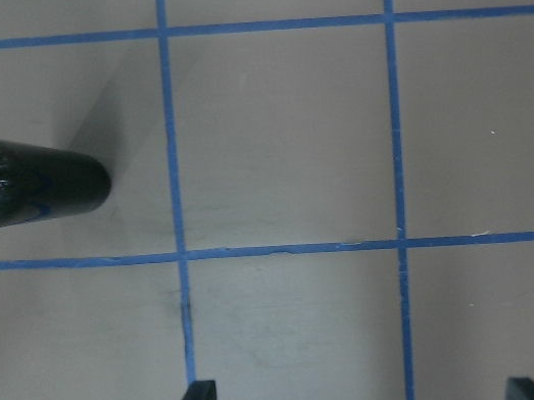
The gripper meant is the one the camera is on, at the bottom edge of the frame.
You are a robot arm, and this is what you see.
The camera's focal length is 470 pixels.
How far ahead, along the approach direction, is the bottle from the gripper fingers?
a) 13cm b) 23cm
b

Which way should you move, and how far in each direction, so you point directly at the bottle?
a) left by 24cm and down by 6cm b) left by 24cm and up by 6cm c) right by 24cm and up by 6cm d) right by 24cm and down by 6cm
b

